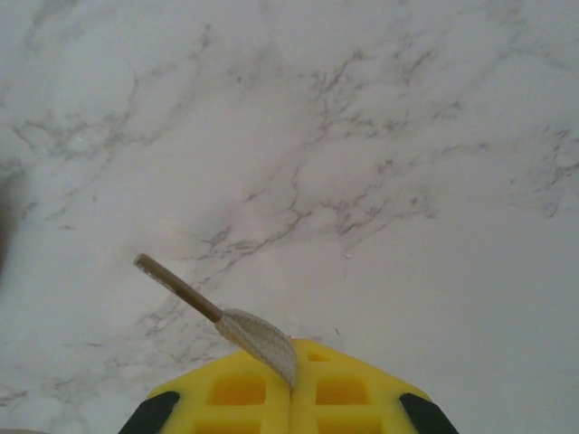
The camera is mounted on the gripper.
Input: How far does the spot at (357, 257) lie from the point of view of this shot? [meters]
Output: approx. 0.167 m
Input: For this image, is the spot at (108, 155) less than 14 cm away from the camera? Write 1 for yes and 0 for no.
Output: 0
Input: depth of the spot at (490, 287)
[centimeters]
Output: approx. 15.2 cm
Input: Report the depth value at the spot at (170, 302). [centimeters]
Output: approx. 18.6 cm
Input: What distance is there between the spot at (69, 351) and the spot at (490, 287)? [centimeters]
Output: approx. 21.8 cm
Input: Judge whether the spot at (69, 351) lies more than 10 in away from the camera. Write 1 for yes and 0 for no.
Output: 0
